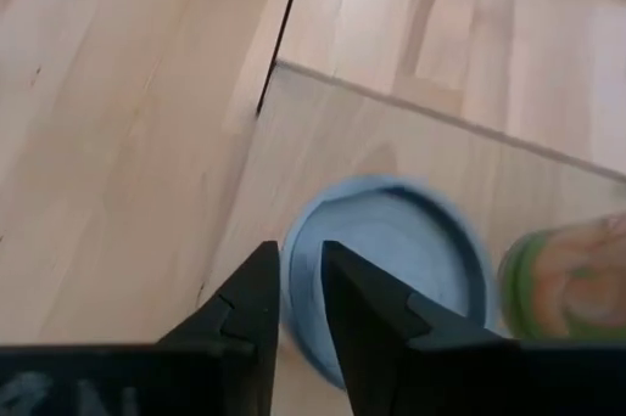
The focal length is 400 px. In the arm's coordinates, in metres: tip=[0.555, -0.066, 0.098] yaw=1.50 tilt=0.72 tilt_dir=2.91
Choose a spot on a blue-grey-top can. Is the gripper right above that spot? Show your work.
Blue-grey-top can: pixel (402, 234)
Going straight down, the gripper lands at: (302, 266)
Offset right in the image ≈ 0.031 m
Offset up in the image ≈ 0.010 m
Image right, in the arm's axes = (cos(yaw), sin(yaw)) = (cos(1.50), sin(1.50)) = (0.071, 0.997)
Image up, in the arm's axes = (-sin(yaw), cos(yaw)) = (-0.997, 0.071)
Move = offset right × image right + offset up × image up = 0.031 × (0.071, 0.997) + 0.010 × (-0.997, 0.071) = (-0.008, 0.032) m
Target = tip + move = (0.555, -0.066) + (-0.008, 0.032) = (0.547, -0.034) m
Distance to move = √((-0.008)² + 0.032²) = 0.033 m
Lined up (within 0.02 m)? 0.033 ≥ 0.02, so no
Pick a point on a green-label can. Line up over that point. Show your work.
Green-label can: pixel (579, 284)
Going straight down, the gripper lands at: (302, 266)
Offset right in the image ≈ 0.105 m
Offset up in the image ≈ -0.001 m
Image right, in the arm's axes = (cos(yaw), sin(yaw)) = (cos(1.50), sin(1.50)) = (0.071, 0.997)
Image up, in the arm's axes = (-sin(yaw), cos(yaw)) = (-0.997, 0.071)
Move = offset right × image right + offset up × image up = 0.105 × (0.071, 0.997) + (-0.001) × (-0.997, 0.071) = (0.008, 0.105) m
Target = tip + move = (0.555, -0.066) + (0.008, 0.105) = (0.563, 0.039) m
Distance to move = √(0.008² + 0.105²) = 0.105 m
Lined up before the move (within 0.02 m)? 0.105 ≥ 0.02, so no
